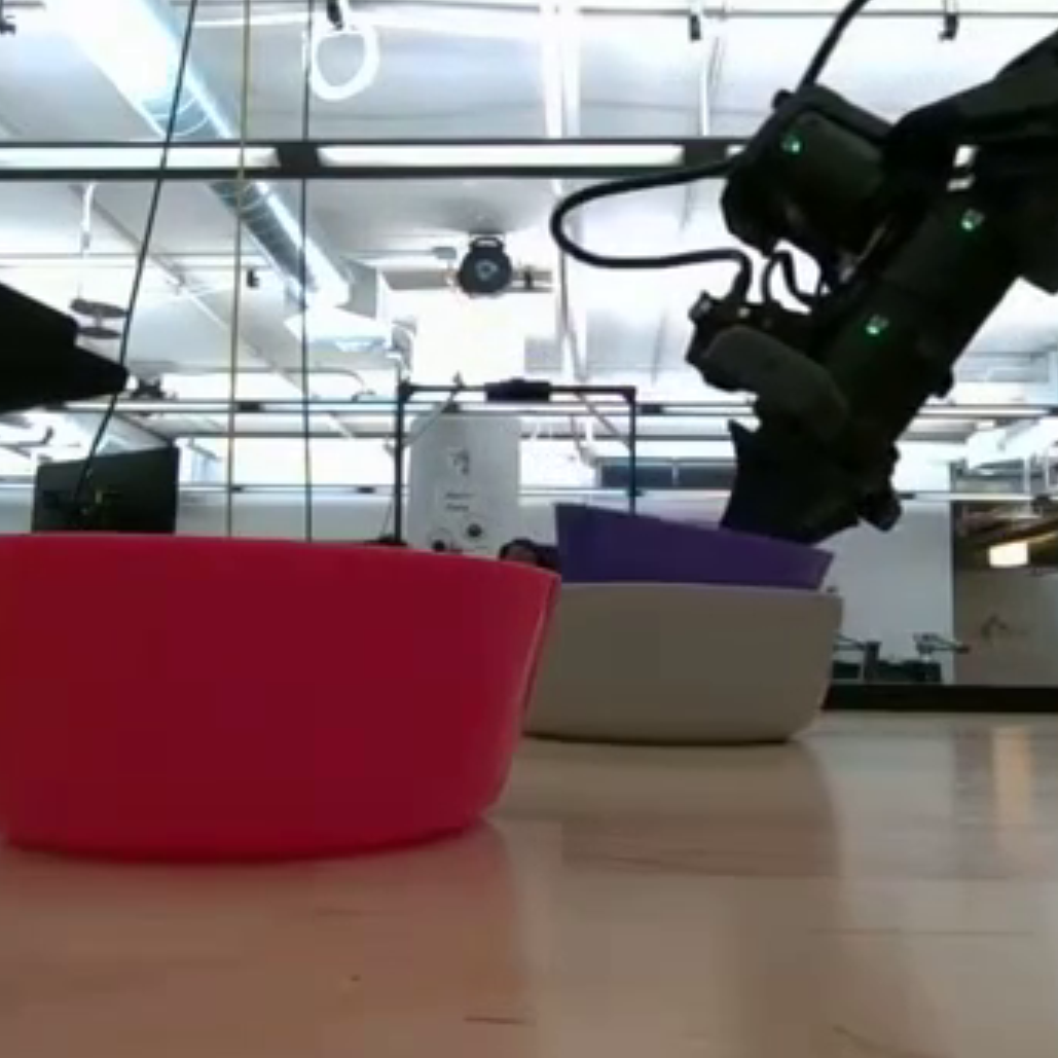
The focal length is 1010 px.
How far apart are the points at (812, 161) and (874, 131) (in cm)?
4.0
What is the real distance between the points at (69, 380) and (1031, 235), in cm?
41.6
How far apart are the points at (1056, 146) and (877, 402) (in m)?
0.129
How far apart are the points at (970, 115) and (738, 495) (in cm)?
18.4
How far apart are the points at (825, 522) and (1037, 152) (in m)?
0.180
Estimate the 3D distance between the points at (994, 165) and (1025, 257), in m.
0.042
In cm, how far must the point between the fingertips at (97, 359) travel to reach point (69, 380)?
4.0
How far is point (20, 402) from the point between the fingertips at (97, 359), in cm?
5.6
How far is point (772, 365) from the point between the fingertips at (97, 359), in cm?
26.5
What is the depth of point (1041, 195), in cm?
44.5
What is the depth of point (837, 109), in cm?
46.8
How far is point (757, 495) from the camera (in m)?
0.458
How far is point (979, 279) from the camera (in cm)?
43.2
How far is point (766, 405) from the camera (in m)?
0.381
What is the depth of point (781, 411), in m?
0.377
